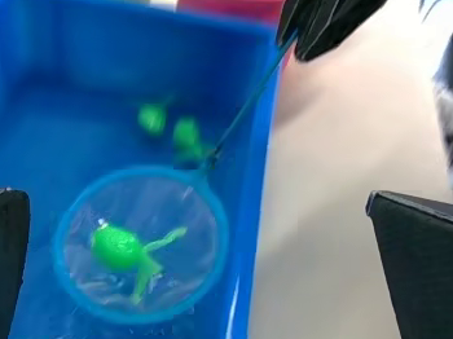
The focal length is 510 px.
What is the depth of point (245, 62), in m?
0.325
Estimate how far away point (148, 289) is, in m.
0.235
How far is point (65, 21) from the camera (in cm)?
32.7
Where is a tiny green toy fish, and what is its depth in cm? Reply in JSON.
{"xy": [117, 247], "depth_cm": 23.3}
